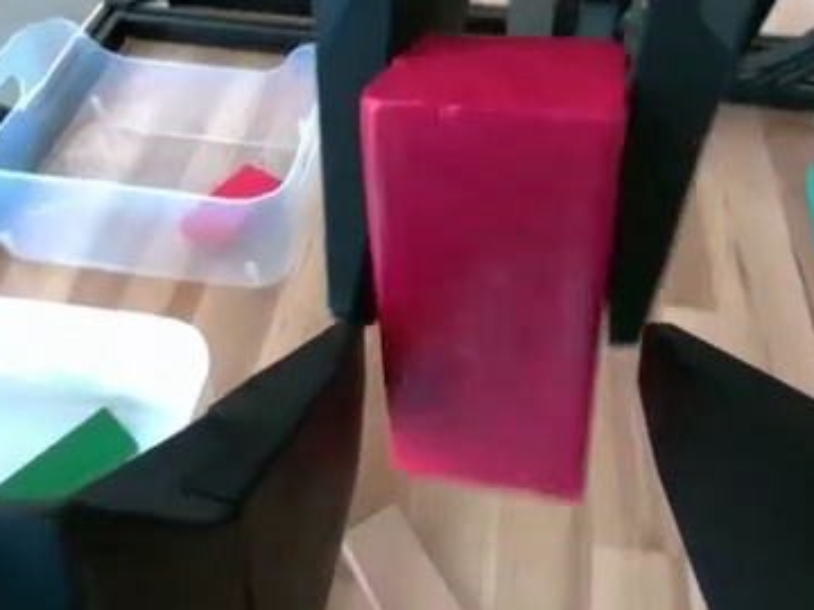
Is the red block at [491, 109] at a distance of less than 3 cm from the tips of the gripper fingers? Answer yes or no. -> No
